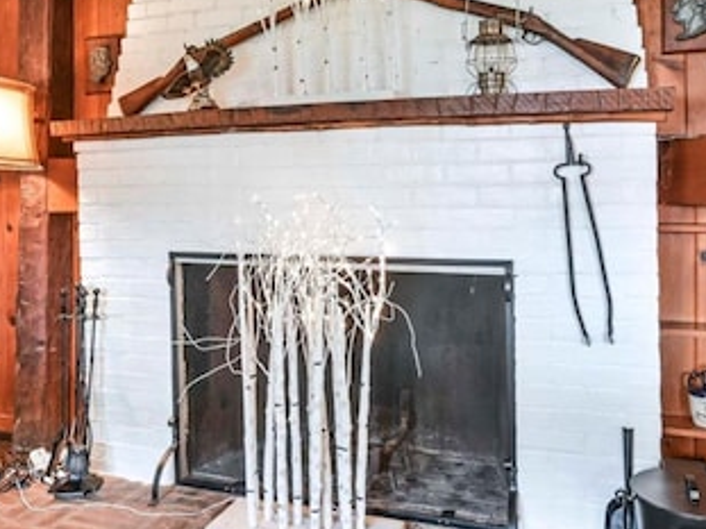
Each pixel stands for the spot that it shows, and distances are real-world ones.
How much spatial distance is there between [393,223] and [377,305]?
0.34 meters

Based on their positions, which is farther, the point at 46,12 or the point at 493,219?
the point at 46,12

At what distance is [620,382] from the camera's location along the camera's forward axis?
2.43 meters

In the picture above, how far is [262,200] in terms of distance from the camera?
281cm

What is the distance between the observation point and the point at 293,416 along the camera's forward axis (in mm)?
2570

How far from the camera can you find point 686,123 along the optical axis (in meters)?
2.48

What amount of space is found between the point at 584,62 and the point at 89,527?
2.35m

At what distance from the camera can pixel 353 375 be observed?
9.18 ft

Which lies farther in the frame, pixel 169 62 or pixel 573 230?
pixel 169 62

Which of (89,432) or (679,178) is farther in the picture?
(89,432)

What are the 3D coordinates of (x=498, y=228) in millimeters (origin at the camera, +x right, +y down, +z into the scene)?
(491, -132, 2513)

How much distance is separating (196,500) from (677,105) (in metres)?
2.26

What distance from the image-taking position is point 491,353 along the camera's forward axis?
2644mm

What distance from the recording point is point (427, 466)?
2779 millimetres

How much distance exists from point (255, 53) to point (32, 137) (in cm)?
100

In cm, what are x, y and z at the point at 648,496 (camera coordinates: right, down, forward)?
(81, 63, 215)

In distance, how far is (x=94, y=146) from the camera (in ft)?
10.0

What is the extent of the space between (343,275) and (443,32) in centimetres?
96

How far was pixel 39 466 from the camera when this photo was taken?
305 centimetres

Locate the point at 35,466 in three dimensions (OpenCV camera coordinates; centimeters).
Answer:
(-130, 81, 305)

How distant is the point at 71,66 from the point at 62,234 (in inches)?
30.6
